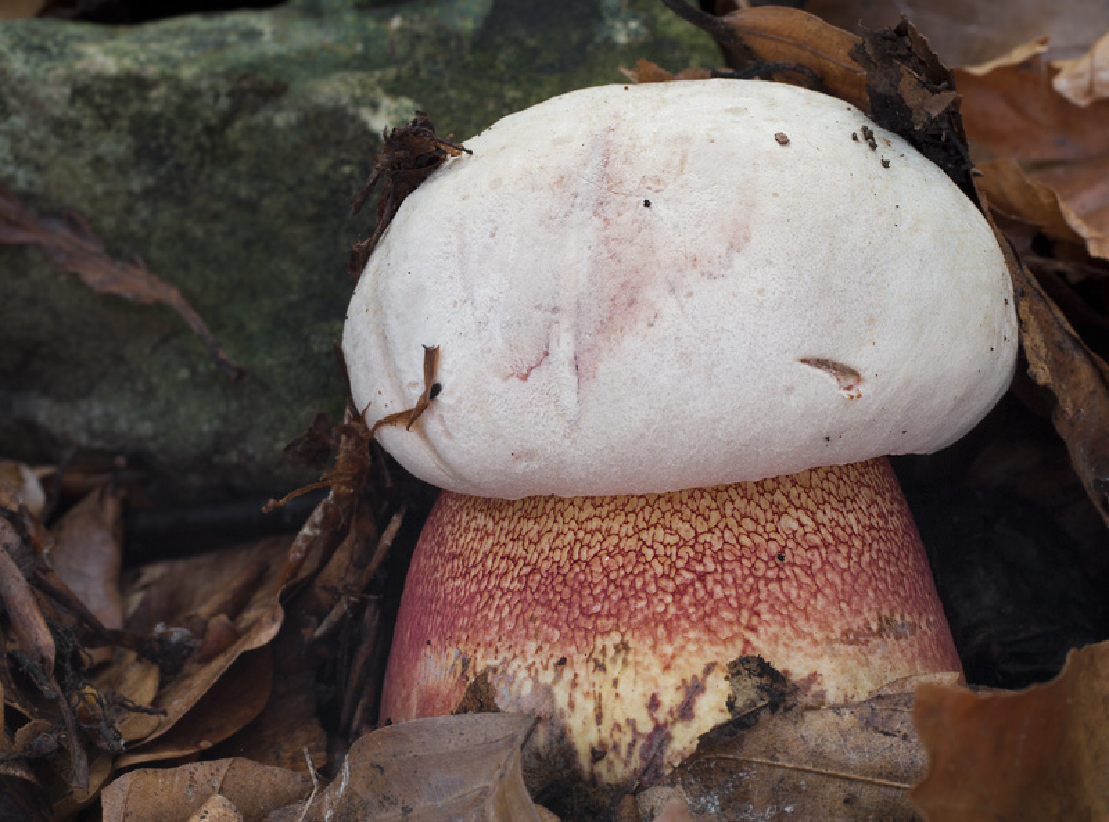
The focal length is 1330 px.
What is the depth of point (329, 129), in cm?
29.6
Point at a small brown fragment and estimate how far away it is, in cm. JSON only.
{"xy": [399, 176], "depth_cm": 22.9}
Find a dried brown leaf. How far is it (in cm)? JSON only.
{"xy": [194, 598], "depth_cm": 28.1}
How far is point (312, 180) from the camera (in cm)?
29.6
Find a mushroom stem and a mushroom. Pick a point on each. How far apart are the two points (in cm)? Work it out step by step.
Mushroom stem: at (664, 609), depth ≈ 20.7 cm
Mushroom: at (671, 406), depth ≈ 19.1 cm
Difference across the image ≈ 3.2 cm
Depth difference = 20.7 − 19.1 = 1.6 cm
Straight-line distance = √(difference across the image² + depth difference²) = √(3.2² + 1.6²) = 3.6 cm
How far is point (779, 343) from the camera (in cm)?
19.0
